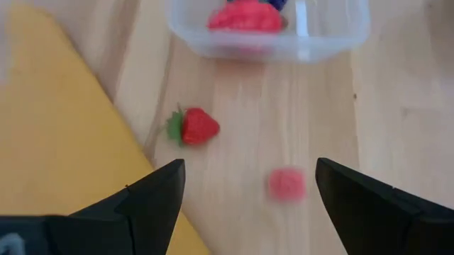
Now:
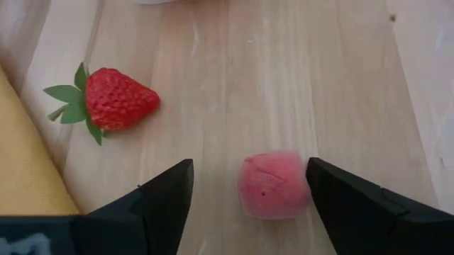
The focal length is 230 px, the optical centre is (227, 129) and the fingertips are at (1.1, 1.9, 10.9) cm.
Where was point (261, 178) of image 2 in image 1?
[286, 182]
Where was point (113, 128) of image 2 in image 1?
[194, 143]
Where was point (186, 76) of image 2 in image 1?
[234, 113]
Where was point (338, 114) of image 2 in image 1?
[321, 148]
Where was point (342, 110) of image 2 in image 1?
[324, 146]
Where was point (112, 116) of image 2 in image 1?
[198, 138]
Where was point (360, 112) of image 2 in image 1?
[333, 149]
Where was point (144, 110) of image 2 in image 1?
[212, 134]
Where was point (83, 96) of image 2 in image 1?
[180, 123]
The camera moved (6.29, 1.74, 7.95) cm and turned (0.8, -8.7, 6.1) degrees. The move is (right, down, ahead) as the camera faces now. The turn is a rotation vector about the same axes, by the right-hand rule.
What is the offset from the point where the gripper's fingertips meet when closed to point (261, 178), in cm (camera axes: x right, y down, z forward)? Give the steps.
Match in image 1: (286, 182)
Lens distortion: small
Without the rotation = (286, 182) rotated by (-0.8, 8.7, -6.1) degrees = (331, 180)
Parallax in x = 331 - 261 = 70 px
Pixels from centre = 331 - 227 = 104 px
Depth = (focal length * move right - pixels from centre * move ahead) / parallax = (230 * 6.29 - 104 * 7.95) / 70 = (1446.7 - 826.8) / 70 = 619.9 / 70 = 8.9 cm
Right of the camera = (x - centre x) * depth / focal length = (261 - 227) * 8.9 / 230 = 1.3 cm
Down from the camera = (y - centre y) * depth / focal length = (178 - 129) * 8.9 / 230 = 1.9 cm
Offset = (right, down, depth) - fingertips = (1.3, 1.9, 8.9) - (1.1, 1.9, 10.9) = (0.2, 0.0, -2.0) cm
Is that point where the fingertips would close? yes
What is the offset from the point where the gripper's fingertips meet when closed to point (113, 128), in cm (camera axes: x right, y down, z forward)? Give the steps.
Match in image 1: (194, 143)
Lens distortion: small
Without the rotation = (194, 143) rotated by (-0.8, 8.7, -6.1) degrees = (231, 148)
Parallax in x = 231 - 113 = 118 px
Pixels from centre = 231 - 227 = 4 px
Depth = (focal length * move right - pixels from centre * move ahead) / parallax = (230 * 6.29 - 4 * 7.95) / 118 = (1446.7 - 31.8) / 118 = 1414.9 / 118 = 12.0 cm
Right of the camera = (x - centre x) * depth / focal length = (113 - 227) * 12.0 / 230 = -5.9 cm
Down from the camera = (y - centre y) * depth / focal length = (128 - 129) * 12.0 / 230 = -0.1 cm
Offset = (right, down, depth) - fingertips = (-5.9, -0.1, 12.0) - (1.1, 1.9, 10.9) = (-7.0, -2.0, 1.1) cm
Is that point where the fingertips would close? no
